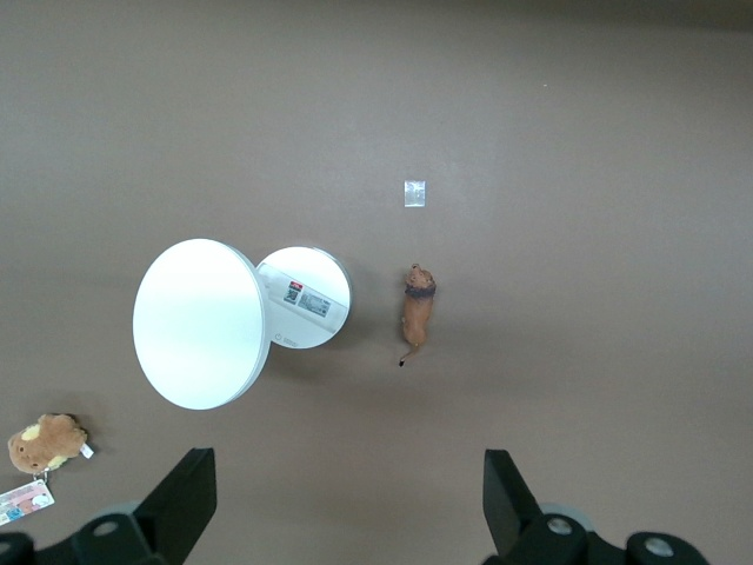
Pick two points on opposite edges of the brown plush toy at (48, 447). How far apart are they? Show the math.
Physical span ≈ 5.7 cm
Opposite edges: (33, 425), (60, 464)
Span in the image = sqrt((60 - 33)^2 + (464 - 425)^2) = 47 px
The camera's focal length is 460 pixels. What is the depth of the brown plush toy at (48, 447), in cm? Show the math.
Distance = focal length * physical span / span in the image = 460 * 5.7 / 47 = 55.8 cm
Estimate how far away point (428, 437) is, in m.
0.571
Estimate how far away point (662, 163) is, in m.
0.531
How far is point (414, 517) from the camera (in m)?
0.583
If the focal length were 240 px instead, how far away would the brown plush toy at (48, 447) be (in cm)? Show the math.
Distance = focal length * physical span / span in the image = 240 * 5.7 / 47 = 29.1 cm
